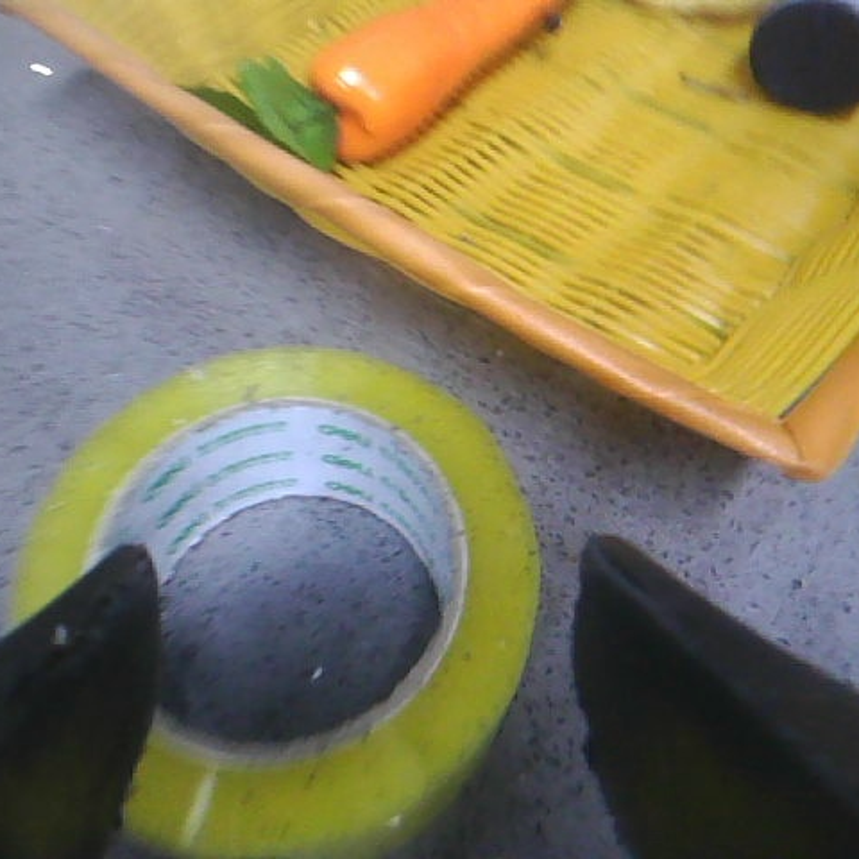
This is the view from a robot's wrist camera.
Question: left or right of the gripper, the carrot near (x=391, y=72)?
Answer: right

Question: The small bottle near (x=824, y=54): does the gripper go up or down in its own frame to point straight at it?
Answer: up

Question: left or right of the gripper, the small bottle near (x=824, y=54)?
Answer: right

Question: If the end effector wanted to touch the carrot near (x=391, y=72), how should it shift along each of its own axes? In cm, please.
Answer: 1.2 cm right, 6.9 cm up, 21.1 cm forward

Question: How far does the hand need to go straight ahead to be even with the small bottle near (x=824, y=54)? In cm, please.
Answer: 22.1 cm

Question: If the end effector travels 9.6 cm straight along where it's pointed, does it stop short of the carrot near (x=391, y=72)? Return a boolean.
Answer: true

